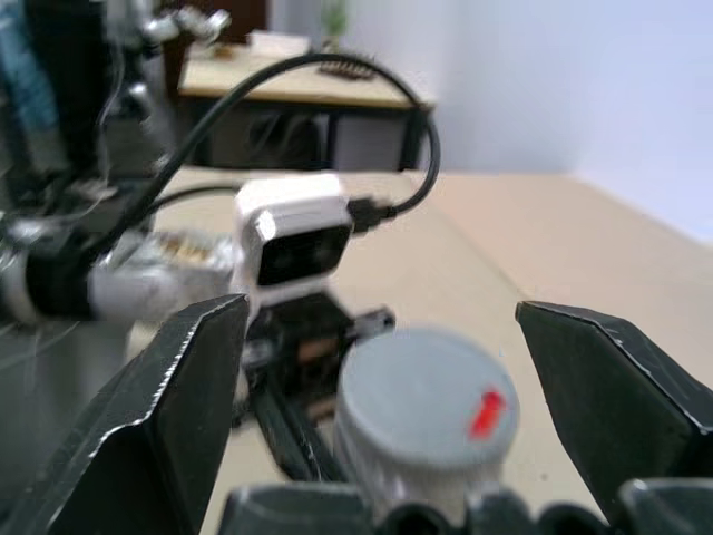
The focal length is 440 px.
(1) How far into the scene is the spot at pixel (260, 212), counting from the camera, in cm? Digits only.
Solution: 17.3
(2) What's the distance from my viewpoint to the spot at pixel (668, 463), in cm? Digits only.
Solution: 6.1
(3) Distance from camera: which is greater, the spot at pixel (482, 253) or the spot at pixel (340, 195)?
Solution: spot at pixel (482, 253)
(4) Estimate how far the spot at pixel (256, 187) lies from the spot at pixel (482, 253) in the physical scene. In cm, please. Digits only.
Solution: 40.6
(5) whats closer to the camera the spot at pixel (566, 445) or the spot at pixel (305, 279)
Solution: spot at pixel (566, 445)
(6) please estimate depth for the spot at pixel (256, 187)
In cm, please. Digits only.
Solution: 17.8
